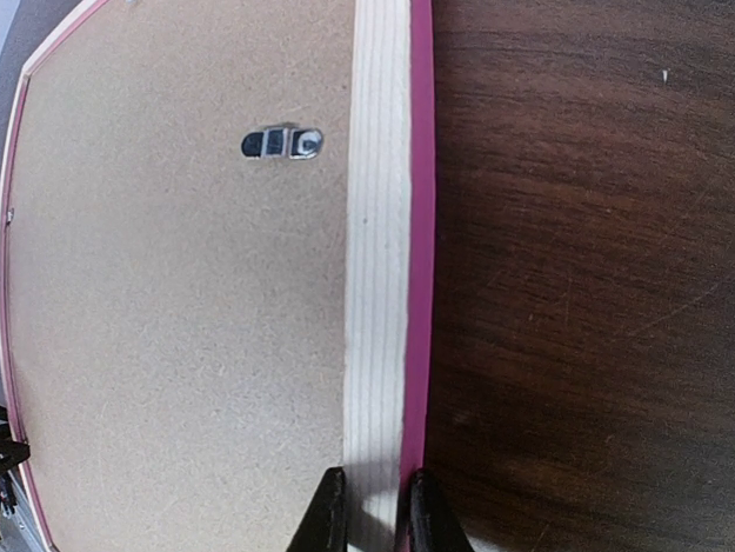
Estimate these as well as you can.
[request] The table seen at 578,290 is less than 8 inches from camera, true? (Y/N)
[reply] Y.
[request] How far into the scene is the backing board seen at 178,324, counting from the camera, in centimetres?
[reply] 12.5
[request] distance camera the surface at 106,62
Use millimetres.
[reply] 154
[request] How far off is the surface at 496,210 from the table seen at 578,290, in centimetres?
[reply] 2.6
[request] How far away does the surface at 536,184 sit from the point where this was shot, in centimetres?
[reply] 8.5
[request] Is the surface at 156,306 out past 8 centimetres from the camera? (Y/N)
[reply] Y.
